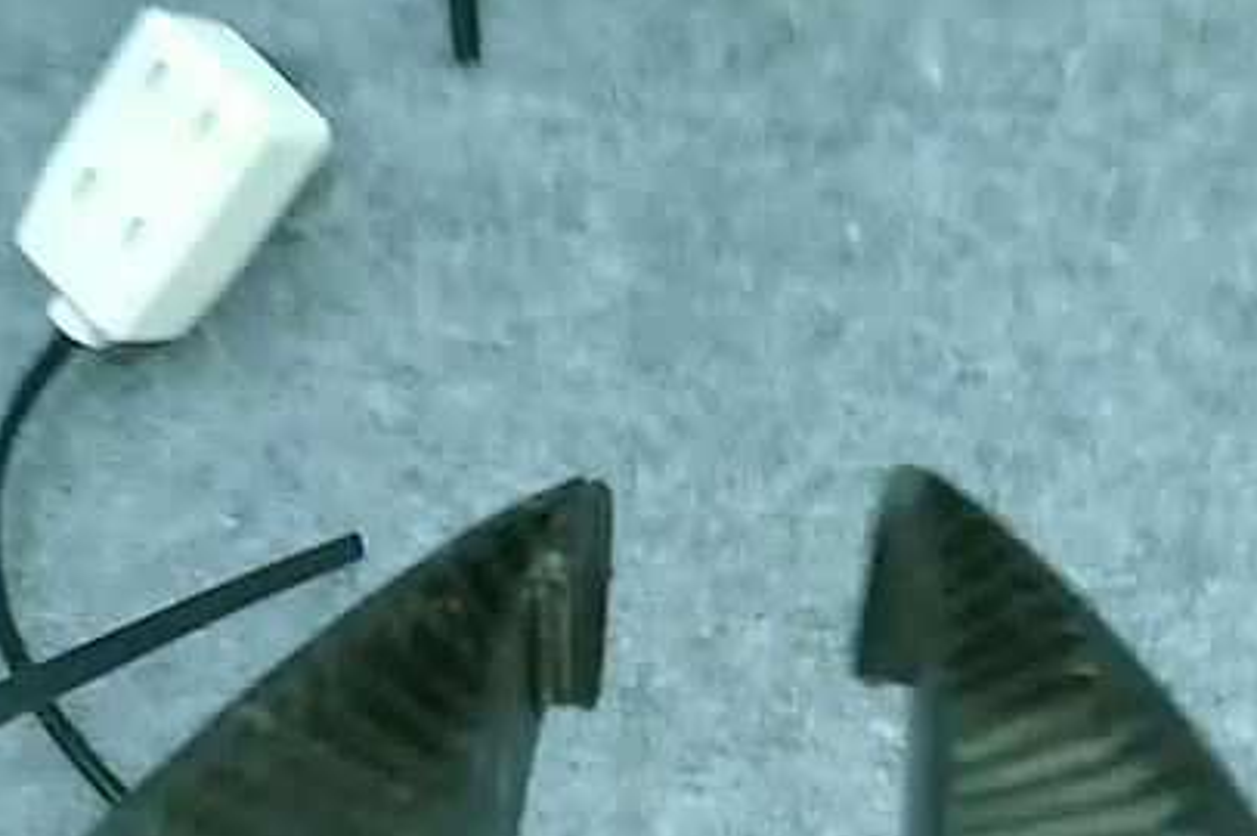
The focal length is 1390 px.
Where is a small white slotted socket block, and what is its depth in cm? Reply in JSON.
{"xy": [187, 150], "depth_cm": 22.2}
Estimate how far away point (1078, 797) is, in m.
0.088
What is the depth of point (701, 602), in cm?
26.1
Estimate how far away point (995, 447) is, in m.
0.253
